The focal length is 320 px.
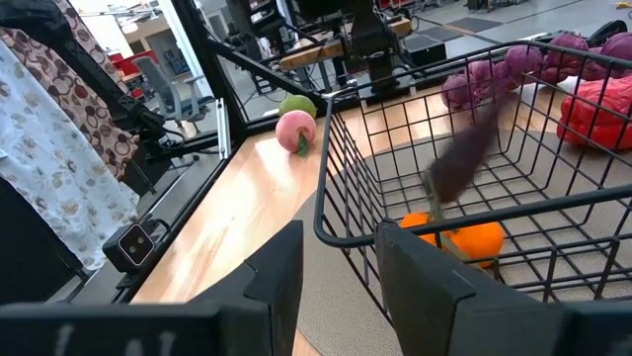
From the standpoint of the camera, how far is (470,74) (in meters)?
0.503

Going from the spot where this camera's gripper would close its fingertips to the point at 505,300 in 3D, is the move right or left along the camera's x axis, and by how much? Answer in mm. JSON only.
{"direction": "right", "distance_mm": 23}

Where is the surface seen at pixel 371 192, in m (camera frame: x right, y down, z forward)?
(0.070, 0.018, 0.386)

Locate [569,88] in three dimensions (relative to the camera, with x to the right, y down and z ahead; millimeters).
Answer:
(380, -132, 463)

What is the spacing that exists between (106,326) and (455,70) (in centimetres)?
75.2

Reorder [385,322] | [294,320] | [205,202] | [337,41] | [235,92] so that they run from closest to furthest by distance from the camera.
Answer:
[294,320]
[385,322]
[205,202]
[235,92]
[337,41]

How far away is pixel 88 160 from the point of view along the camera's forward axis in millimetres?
2252

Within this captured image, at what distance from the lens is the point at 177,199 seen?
1.979 feet

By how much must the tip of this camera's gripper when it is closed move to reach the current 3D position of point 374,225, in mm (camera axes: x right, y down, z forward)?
(52, 32, 221)

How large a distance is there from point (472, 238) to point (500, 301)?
0.192 meters

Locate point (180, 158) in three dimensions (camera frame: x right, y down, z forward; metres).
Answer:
(-0.369, -0.051, 0.864)

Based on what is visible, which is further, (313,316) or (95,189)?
(95,189)

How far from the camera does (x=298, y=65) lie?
200.3 cm

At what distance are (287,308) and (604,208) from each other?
334 mm

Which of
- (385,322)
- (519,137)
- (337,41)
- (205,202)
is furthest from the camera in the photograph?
(337,41)

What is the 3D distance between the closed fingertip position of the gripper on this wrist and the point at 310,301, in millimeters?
209

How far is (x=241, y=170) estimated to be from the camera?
626 mm

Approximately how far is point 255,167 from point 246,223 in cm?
18.5

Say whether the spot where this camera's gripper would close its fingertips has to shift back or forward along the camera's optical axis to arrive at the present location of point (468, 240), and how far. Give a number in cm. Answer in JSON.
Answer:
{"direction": "forward", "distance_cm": 11.8}

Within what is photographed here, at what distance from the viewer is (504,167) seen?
0.370 m

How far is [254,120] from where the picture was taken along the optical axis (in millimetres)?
825

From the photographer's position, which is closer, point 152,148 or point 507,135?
point 507,135

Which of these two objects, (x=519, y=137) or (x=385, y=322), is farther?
(x=519, y=137)

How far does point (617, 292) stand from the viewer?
0.705 ft

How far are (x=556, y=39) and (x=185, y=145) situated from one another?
0.820 metres

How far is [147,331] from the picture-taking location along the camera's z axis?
1.27 inches

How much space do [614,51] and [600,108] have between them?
30.6 centimetres
